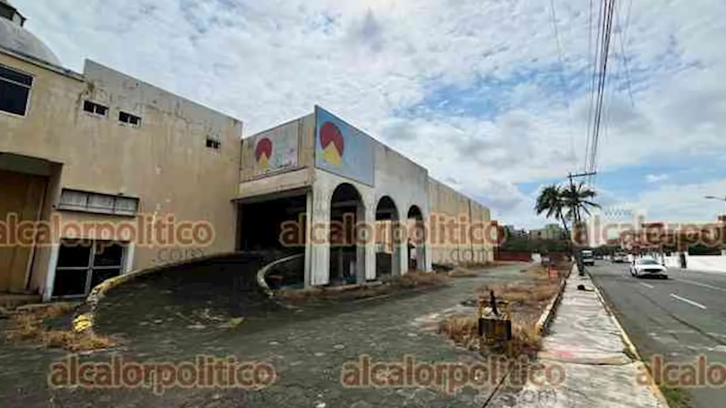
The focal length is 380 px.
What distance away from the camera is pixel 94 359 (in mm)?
6158

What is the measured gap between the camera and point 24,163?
40.8ft

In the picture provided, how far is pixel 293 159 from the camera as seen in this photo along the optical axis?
16495mm

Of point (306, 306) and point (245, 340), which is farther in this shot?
point (306, 306)

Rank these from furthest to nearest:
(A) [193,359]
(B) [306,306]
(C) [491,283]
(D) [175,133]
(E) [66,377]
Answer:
1. (C) [491,283]
2. (D) [175,133]
3. (B) [306,306]
4. (A) [193,359]
5. (E) [66,377]

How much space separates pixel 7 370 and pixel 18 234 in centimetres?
1017

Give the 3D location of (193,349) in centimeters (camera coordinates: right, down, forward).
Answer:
(-309, 265, 687)

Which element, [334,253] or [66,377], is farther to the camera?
[334,253]

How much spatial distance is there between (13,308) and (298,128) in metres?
11.2

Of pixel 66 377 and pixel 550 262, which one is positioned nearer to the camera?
pixel 66 377

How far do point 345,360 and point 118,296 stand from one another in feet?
27.6

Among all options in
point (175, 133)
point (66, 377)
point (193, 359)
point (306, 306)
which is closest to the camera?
point (66, 377)

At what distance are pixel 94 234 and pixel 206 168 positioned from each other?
17.9 ft

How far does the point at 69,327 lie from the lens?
8.50 metres

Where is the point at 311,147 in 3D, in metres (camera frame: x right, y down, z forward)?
(-2.11, -2.31, 15.64)

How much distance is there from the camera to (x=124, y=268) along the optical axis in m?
14.3

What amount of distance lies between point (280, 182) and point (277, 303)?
6.26 m

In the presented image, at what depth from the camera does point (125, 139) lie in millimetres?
14616

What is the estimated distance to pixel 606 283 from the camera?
69.8 ft

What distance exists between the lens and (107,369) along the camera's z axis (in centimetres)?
563

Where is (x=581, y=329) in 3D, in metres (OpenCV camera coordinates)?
(4.87, 2.80, 8.48)

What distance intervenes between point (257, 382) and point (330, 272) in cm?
1535

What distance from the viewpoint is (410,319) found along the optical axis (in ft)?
32.7
